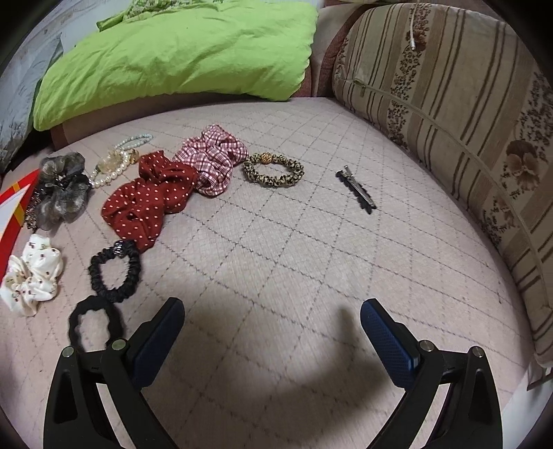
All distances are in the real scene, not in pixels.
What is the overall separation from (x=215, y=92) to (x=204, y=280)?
432 millimetres

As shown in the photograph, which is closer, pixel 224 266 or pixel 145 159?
pixel 224 266

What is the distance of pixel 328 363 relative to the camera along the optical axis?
0.349 feet

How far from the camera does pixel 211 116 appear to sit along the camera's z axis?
0.327m

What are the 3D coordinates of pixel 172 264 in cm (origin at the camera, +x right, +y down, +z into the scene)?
(-7.5, 1.9, 14.7)

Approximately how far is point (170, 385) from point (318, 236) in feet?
0.495

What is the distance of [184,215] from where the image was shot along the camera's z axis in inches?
6.98

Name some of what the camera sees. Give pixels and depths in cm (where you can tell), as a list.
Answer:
- leopard-print tie [273, 169]
- slim black hair clip [356, 190]: 20.3 cm
- pink checked scrunchie [214, 155]: 18.7 cm

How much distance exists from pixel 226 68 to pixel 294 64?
5.44 inches

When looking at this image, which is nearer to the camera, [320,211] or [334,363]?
[334,363]

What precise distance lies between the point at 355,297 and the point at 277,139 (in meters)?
0.225

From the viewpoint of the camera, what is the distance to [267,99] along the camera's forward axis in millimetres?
407

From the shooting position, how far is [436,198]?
0.701 feet

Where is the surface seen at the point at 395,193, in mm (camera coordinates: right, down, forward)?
(141, -52, 210)

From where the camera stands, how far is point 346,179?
214 mm

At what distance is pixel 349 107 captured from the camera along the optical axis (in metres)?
0.423

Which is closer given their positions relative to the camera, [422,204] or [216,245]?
[216,245]

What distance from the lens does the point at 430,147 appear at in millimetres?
242
